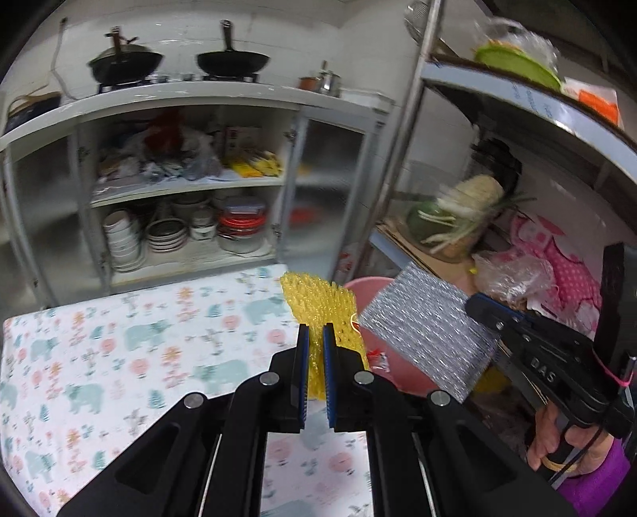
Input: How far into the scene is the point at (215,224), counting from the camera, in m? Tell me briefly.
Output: The camera is 1.061 m from the point at (215,224).
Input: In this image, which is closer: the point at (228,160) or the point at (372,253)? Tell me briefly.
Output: The point at (372,253).
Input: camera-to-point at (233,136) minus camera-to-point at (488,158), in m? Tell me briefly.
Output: Something like 0.564 m.
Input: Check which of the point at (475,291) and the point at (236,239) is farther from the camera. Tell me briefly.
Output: The point at (236,239) is the farther one.
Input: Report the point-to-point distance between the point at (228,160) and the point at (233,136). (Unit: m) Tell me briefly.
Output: About 0.135 m.
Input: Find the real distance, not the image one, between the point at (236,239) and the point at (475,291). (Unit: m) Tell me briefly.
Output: Roughly 0.909 m in a straight line.
